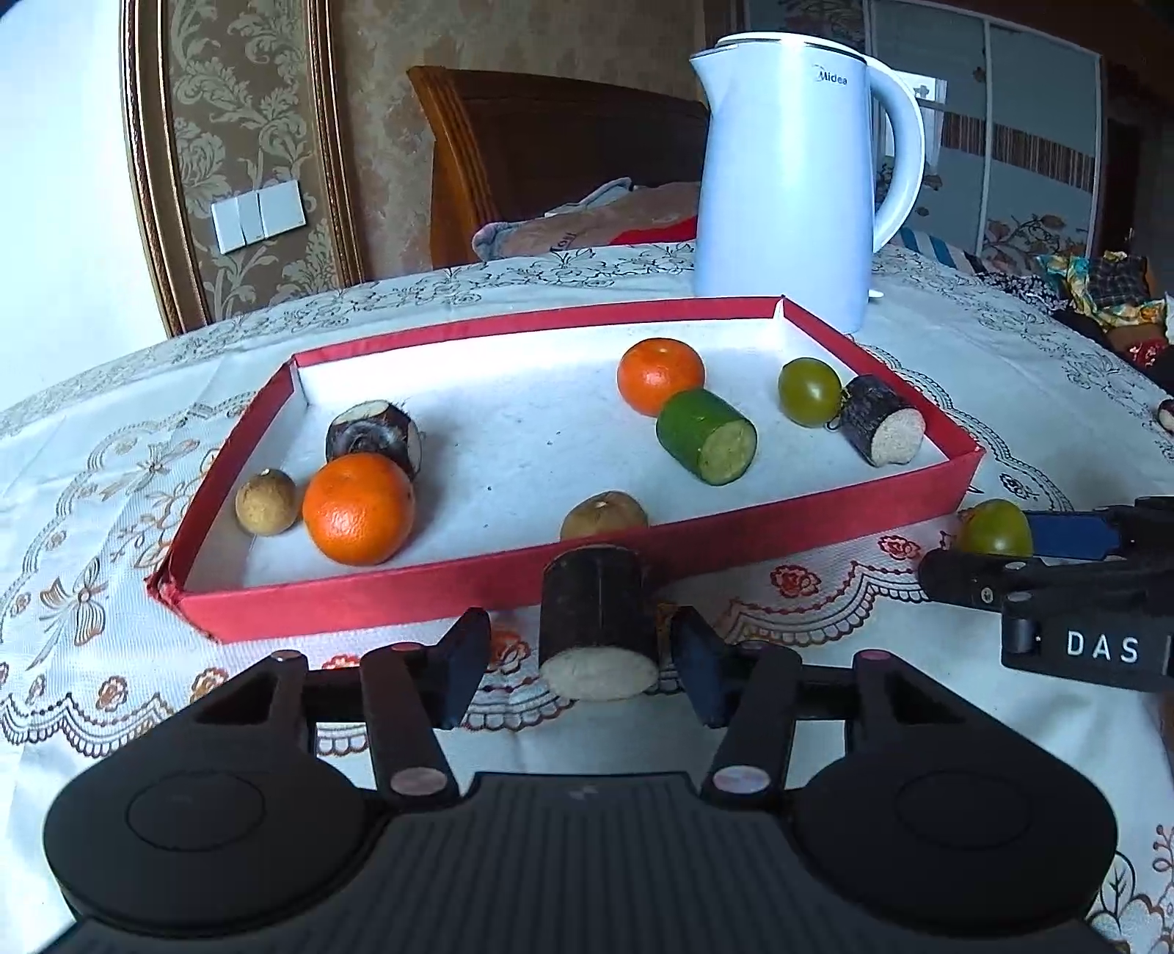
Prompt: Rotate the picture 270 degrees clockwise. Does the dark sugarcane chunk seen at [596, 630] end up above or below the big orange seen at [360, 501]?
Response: above

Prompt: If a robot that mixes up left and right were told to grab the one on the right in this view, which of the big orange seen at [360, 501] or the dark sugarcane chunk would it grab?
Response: the big orange

